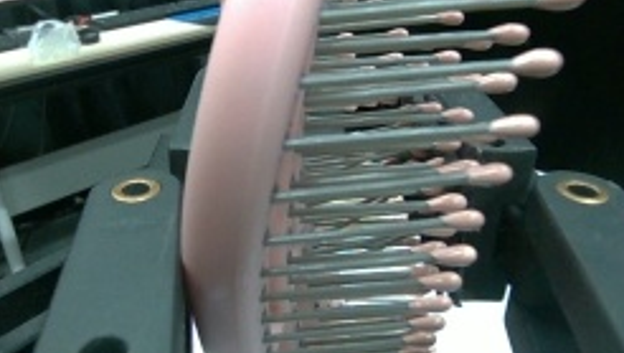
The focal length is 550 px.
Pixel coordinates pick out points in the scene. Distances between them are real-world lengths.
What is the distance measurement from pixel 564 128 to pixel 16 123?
1.564 meters

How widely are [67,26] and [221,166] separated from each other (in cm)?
129.6

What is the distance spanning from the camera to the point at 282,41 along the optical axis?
59 mm

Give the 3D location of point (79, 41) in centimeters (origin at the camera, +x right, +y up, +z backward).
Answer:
(-53.3, 30.8, -122.0)

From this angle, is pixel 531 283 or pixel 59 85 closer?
pixel 531 283

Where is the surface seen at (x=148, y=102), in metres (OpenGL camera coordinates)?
(-0.600, 0.271, -1.985)

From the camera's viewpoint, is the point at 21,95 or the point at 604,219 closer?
the point at 604,219

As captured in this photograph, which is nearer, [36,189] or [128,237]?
[128,237]

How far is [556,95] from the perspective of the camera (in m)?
1.209

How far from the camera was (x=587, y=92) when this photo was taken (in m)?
1.136

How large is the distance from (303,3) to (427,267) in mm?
47

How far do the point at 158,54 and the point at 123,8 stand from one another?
0.668 meters

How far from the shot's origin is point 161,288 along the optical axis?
6.1cm

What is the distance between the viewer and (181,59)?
47.28 inches

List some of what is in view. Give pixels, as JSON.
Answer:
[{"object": "hairbrush", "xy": [287, 153]}]

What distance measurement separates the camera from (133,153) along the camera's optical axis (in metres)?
1.830

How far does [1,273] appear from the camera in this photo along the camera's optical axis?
1762 mm

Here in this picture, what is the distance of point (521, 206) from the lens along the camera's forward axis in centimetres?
8.6
